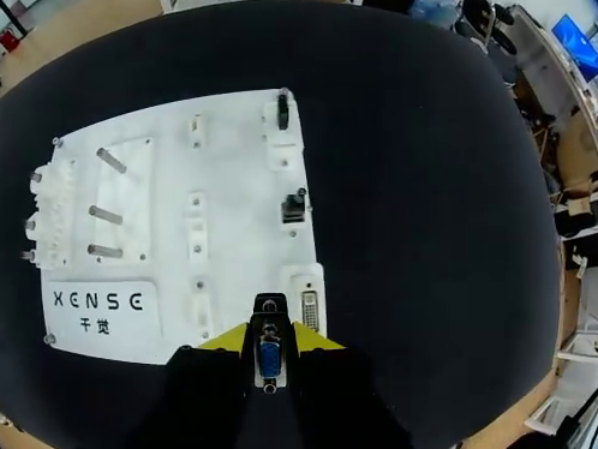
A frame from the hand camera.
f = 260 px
(1) Find the distance between the grey multi-pin socket at pixel (308, 307) and the spot at pixel (303, 219). Answer in a sentence.
Solution: The distance from the grey multi-pin socket at pixel (308, 307) to the spot at pixel (303, 219) is 2.7 inches.
(2) Say the depth of the spot at pixel (419, 88). Answer in a sentence.
Solution: Along the camera's viewing axis, the spot at pixel (419, 88) is 10.7 inches out.
(3) If you stretched a string from the spot at pixel (257, 420) straight to the spot at pixel (106, 203), how long would it be? Answer in a sentence.
Solution: A straight line from the spot at pixel (257, 420) to the spot at pixel (106, 203) would be 9.8 inches long.
(4) What's the depth to the grey multi-pin socket at pixel (308, 307)? Answer in a sentence.
Solution: The distance from the camera to the grey multi-pin socket at pixel (308, 307) is 7.5 inches.
(5) Range to the white socket board at pixel (151, 244)? Answer in a sentence.
Solution: The white socket board at pixel (151, 244) has a depth from the camera of 7.6 inches.
